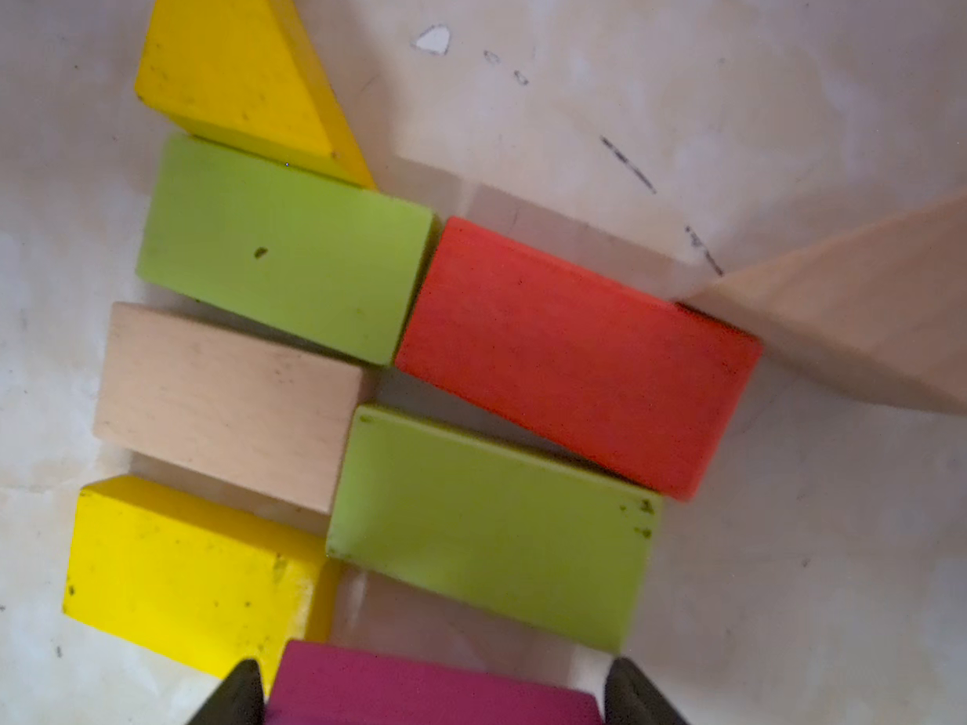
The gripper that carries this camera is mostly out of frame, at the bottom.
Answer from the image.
What's the distance from my viewpoint to the yellow triangle near <229, 71> in centimetres? 9.4
What's the distance from my viewpoint to the lime green block near <464, 515> in centimetres? 10.5
How far do the fingertips need to slide left or right to match up with the lime green block near <464, 515> in centimetres? Use signs: + is right. +0.8
Need the left-right offset of the yellow triangle near <229, 71> wrt the fingertips. [centimetres] Use signs: + is right. -3.5
